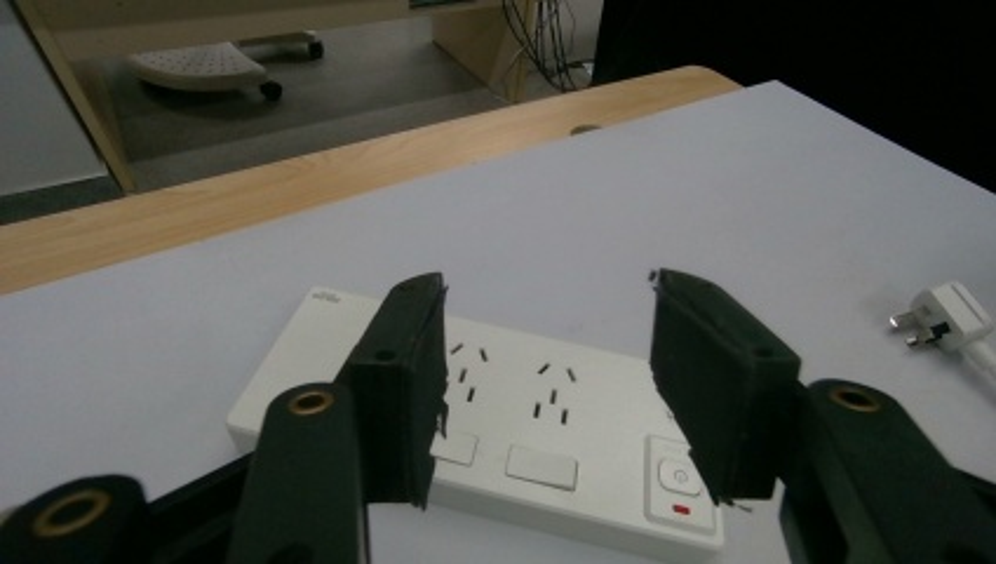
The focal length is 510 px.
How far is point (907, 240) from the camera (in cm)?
38.9
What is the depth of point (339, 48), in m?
1.91
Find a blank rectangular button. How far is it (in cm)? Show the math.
Pixel: (548, 468)
Endpoints: (507, 460), (576, 475)
Span in pixels = √((576 - 507)² + (475 - 460)²) = 71 px
True span ≈ 2.9 cm
Distance = focal length · true span / span in pixels = 510 · 2.9 / 71 = 20.8 cm
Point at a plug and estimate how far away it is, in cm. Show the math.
Pixel: (950, 323)
Endpoints: (942, 349), (962, 287)
Span in pixels = √((962 - 942)² + (349 - 287)²) = 65 px
True span ≈ 3.9 cm
Distance = focal length · true span / span in pixels = 510 · 3.9 / 65 = 30.6 cm
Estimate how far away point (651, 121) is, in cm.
48.2
